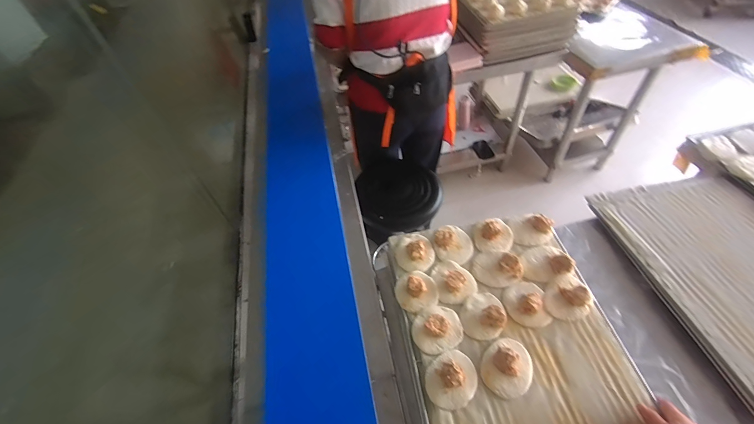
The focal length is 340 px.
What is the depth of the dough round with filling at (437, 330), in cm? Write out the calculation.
Edges: (410, 331), (463, 331)
Real size ≈ 10.6 cm
Apparent size = 463 - 410 = 53 px
Distance from the camera = focal length · real size / apparent size = 340 · 10.6 / 53 = 68.0 cm
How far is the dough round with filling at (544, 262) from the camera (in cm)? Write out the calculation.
Edges: (523, 264), (575, 264)
Real size ≈ 11.6 cm
Apparent size = 575 - 523 = 52 px
Distance from the camera = focal length · real size / apparent size = 340 · 11.6 / 52 = 75.8 cm
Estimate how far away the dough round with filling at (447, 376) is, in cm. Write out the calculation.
Edges: (451, 349), (451, 410)
Real size ≈ 11.1 cm
Apparent size = 410 - 349 = 61 px
Distance from the camera = focal length · real size / apparent size = 340 · 11.1 / 61 = 61.9 cm
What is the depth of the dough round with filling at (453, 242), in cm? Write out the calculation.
Edges: (433, 244), (473, 244)
Real size ≈ 9.6 cm
Apparent size = 473 - 433 = 40 px
Distance from the camera = focal length · real size / apparent size = 340 · 9.6 / 40 = 81.6 cm
